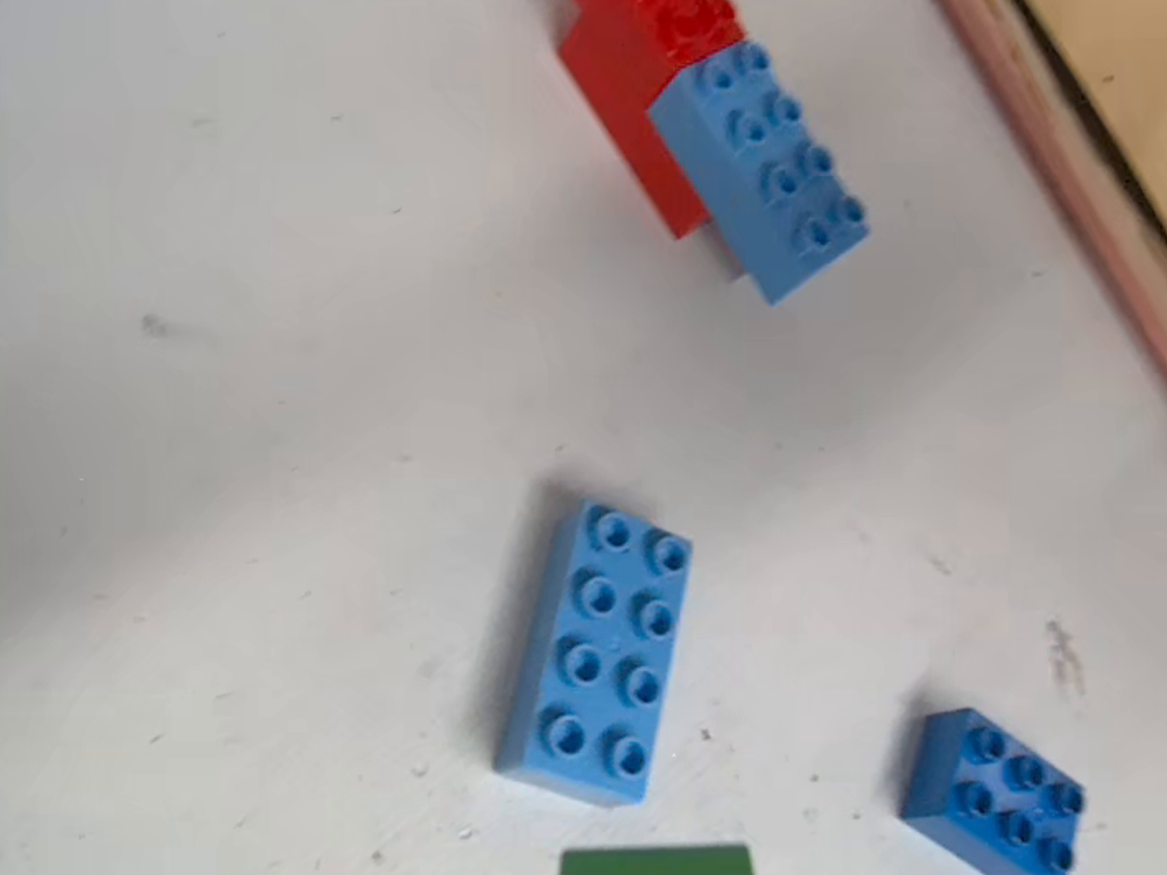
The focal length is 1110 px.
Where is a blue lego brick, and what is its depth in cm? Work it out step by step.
Location: (578, 747)
Edge pixels: (566, 793), (635, 519)
Apparent span = √((635 − 566)² + (793 − 519)²) = 283 px
Actual span ≈ 6.4 cm
Distance from the camera = focal length × actual span ÷ apparent span = 1110 × 6.4 ÷ 283 = 25.1 cm
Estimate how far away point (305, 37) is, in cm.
29.3
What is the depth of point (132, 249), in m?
0.256
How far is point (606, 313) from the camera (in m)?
0.317
